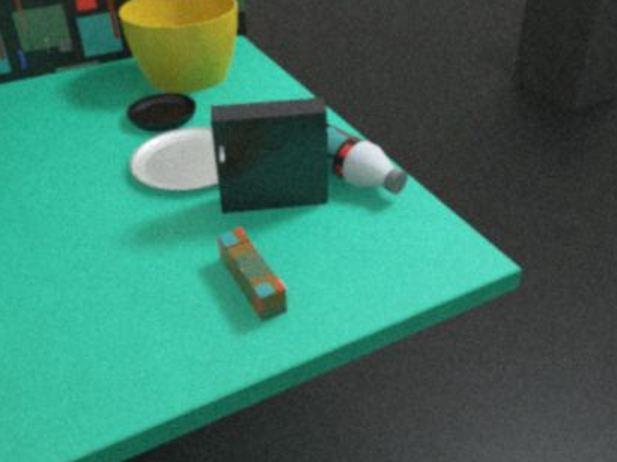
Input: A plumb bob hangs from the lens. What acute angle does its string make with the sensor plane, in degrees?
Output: 38 deg
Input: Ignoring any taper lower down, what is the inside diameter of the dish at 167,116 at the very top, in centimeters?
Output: 10cm
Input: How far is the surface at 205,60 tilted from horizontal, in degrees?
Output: 76 deg
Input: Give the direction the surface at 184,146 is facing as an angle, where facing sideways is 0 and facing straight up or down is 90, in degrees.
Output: 89 deg
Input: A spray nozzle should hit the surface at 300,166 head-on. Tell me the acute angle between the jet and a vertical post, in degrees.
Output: 90 deg
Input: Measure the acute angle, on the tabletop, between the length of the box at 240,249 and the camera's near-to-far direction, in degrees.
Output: 28 deg
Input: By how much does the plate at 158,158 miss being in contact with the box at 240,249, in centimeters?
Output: 13cm
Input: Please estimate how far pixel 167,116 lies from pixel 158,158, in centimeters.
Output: 12cm
